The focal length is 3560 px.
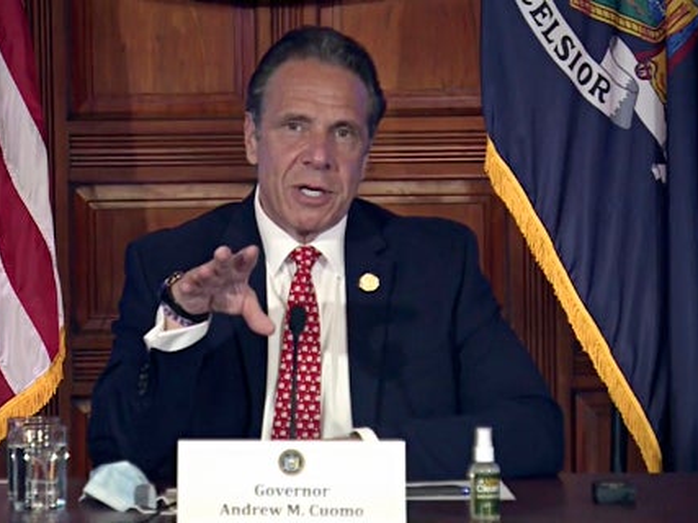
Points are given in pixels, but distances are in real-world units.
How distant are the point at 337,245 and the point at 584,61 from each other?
791 millimetres

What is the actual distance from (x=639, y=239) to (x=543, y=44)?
51cm

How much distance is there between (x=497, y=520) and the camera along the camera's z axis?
6048mm

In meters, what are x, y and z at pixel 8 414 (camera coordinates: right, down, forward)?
(-0.78, 0.35, 8.21)

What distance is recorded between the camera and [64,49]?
837 cm

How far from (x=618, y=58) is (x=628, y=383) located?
0.77 metres

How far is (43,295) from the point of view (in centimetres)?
819

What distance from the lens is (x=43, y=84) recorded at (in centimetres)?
840

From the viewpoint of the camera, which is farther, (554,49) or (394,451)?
(554,49)

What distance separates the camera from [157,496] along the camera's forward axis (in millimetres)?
6374

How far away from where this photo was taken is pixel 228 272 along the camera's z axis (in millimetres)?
6697

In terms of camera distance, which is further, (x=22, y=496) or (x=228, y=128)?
(x=228, y=128)

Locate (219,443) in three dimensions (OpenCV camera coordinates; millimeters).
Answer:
(-210, 297, 5794)

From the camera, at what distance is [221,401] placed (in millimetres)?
7735

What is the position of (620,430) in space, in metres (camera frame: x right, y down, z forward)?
(0.65, 0.41, 8.58)

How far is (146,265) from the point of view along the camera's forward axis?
8.01 metres

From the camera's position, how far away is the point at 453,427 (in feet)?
24.0

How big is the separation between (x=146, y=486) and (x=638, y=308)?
7.70 feet

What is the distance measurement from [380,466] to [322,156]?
214 cm

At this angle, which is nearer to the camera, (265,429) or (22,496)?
(22,496)

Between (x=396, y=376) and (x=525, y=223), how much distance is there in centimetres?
64
